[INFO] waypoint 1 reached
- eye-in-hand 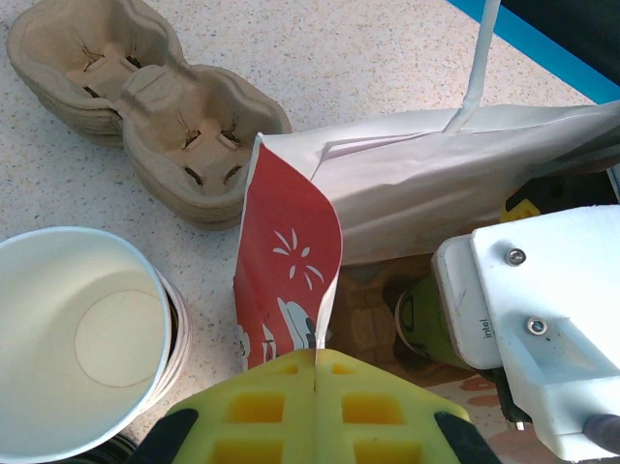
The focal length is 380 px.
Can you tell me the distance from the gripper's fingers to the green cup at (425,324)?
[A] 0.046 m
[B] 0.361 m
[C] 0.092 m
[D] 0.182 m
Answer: D
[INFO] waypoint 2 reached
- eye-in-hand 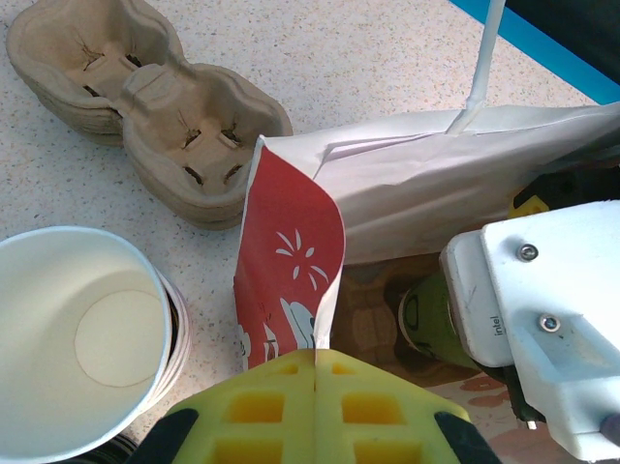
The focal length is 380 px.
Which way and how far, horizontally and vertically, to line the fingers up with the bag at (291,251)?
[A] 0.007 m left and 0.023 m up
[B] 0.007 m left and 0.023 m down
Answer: A
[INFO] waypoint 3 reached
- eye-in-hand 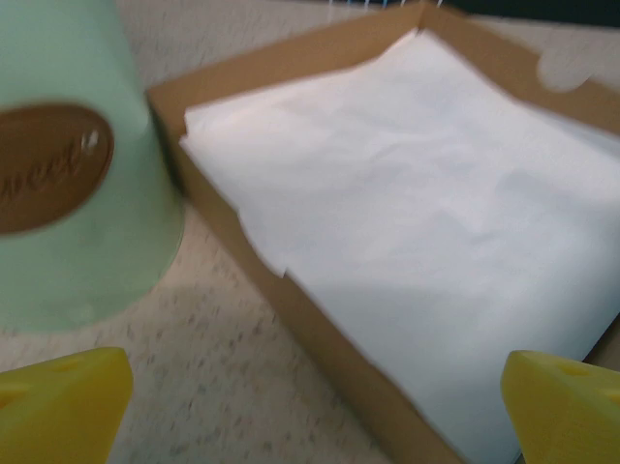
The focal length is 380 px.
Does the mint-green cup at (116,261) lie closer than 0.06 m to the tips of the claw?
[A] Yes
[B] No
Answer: B
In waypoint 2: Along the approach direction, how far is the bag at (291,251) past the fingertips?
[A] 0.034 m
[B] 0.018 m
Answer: B
